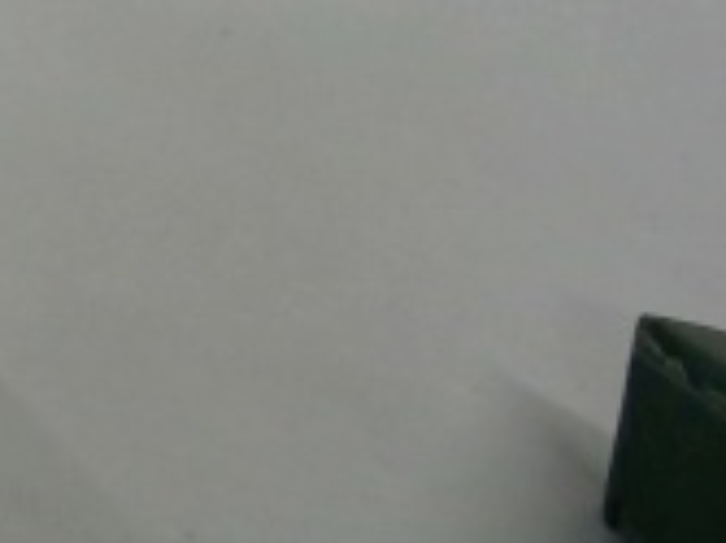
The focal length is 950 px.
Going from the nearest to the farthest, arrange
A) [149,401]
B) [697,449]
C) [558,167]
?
[697,449] < [149,401] < [558,167]

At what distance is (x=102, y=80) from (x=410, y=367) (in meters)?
0.059

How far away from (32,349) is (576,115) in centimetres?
8.3

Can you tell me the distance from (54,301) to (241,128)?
0.037 meters

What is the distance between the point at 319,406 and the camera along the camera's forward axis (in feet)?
0.372

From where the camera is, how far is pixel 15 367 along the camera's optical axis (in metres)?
0.107

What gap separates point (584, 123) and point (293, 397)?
0.200 ft

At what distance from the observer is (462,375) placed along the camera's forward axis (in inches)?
4.71

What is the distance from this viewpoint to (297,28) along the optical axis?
0.468 ft

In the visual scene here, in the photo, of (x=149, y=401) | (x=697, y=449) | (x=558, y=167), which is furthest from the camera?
(x=558, y=167)

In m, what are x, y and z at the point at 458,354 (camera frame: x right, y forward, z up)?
(0.011, 0.121, -0.010)

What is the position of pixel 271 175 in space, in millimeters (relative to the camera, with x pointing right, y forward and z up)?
(-13, 129, 13)

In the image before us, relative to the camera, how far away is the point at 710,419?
0.283 feet

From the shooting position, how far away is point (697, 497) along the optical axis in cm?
8.7

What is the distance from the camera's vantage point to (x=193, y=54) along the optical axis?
136 millimetres

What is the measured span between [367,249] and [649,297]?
0.036 m

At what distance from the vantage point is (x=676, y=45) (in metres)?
0.156

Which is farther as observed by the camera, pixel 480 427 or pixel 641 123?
pixel 641 123

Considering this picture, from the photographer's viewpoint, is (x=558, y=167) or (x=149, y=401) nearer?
(x=149, y=401)

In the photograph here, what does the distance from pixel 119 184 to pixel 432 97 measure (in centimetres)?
4.7

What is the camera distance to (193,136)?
12.9 centimetres

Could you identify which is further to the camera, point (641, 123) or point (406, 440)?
point (641, 123)

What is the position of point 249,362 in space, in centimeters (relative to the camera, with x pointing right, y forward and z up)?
(-1.4, 11.4, -1.1)
